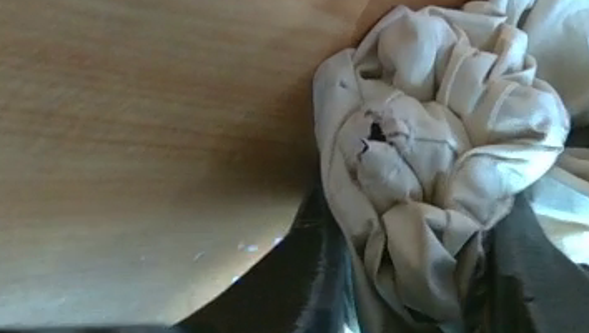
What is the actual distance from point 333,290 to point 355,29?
0.053 meters

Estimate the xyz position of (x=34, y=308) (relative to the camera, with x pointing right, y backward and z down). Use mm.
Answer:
(-35, -109, 19)

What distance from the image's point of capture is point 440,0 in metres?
0.145

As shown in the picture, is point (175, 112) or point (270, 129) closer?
point (175, 112)

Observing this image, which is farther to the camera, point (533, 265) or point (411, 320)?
point (411, 320)

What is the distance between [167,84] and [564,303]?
59mm

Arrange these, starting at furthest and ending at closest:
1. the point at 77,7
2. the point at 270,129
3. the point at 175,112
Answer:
the point at 270,129, the point at 175,112, the point at 77,7

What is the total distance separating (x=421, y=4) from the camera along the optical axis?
0.140m

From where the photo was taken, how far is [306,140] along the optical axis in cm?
13.8

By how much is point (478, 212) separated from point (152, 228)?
0.051 m

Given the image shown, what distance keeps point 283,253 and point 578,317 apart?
0.138 feet

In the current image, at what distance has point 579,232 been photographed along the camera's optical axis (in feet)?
0.443

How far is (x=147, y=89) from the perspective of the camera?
3.92 inches

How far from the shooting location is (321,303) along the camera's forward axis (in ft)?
0.284

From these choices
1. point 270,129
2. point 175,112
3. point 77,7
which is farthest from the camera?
point 270,129

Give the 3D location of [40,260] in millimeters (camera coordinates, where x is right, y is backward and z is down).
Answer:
(-33, -105, 12)

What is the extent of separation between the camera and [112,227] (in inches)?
4.37

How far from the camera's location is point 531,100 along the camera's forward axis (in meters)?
0.118

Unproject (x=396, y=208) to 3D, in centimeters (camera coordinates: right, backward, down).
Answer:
(1.7, -11.5, 0.7)

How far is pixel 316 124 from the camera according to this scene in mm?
125

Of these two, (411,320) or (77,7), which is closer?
(77,7)
